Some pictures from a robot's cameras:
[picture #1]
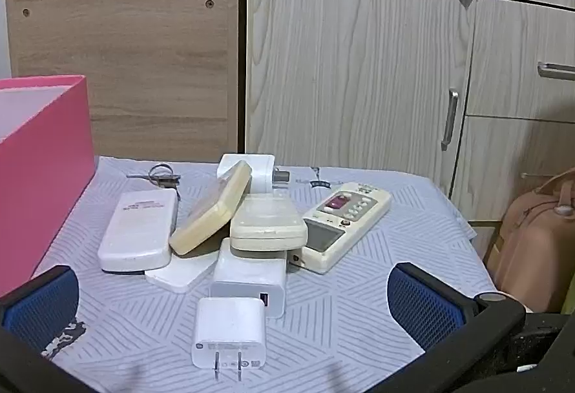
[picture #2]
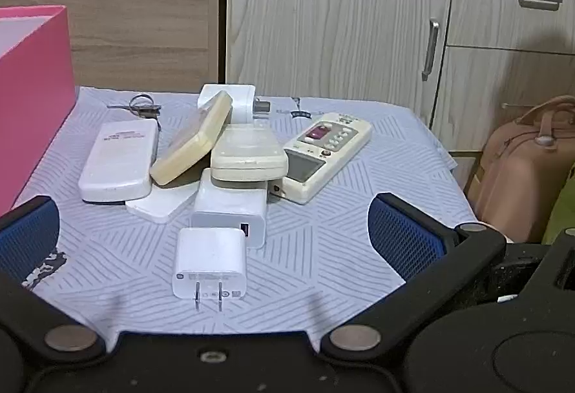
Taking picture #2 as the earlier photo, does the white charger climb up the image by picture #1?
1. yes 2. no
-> 2
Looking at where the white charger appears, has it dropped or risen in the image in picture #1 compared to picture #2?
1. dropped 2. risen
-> 1
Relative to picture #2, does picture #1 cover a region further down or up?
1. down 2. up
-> 2
